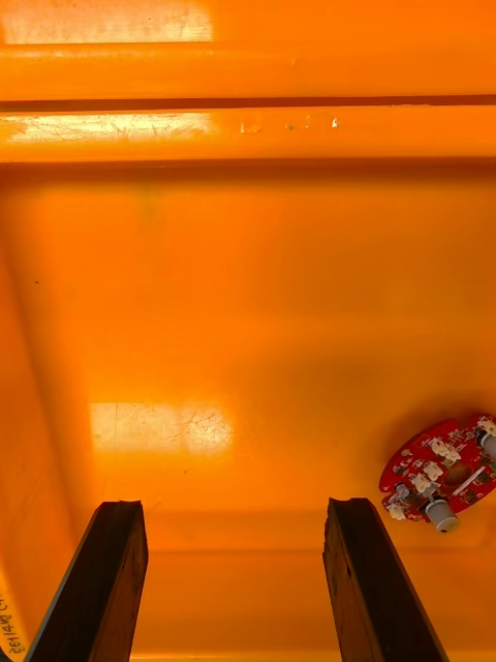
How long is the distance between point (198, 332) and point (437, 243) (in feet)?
0.443

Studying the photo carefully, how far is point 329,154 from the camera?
0.134 m

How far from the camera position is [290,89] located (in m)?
0.127

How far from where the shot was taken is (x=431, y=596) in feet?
0.917

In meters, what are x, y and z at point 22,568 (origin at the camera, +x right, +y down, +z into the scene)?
(-0.124, 0.141, 0.229)

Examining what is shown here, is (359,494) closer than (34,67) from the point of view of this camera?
No

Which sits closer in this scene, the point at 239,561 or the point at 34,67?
the point at 34,67

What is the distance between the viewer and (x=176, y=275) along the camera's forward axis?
21.5 centimetres

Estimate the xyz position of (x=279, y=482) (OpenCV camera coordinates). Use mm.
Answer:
(28, 108, 272)

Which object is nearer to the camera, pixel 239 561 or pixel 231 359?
pixel 231 359

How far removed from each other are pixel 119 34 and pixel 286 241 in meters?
0.118

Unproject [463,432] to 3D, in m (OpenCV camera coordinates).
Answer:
(0.135, 0.067, 0.241)

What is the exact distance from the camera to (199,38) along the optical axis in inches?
6.84

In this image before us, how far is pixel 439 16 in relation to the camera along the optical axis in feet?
0.561

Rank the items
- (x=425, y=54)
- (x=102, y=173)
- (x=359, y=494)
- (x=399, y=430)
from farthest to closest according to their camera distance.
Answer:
1. (x=359, y=494)
2. (x=399, y=430)
3. (x=102, y=173)
4. (x=425, y=54)

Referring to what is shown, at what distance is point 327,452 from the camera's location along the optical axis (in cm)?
26.2

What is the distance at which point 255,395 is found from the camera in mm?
245

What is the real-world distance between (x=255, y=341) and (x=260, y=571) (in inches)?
7.00

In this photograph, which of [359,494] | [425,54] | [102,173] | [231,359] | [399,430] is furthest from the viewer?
[359,494]

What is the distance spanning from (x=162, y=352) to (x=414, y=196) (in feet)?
0.514

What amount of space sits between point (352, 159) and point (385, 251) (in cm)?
8.1

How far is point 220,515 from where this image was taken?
0.930 feet

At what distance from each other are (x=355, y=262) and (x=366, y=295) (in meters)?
0.020
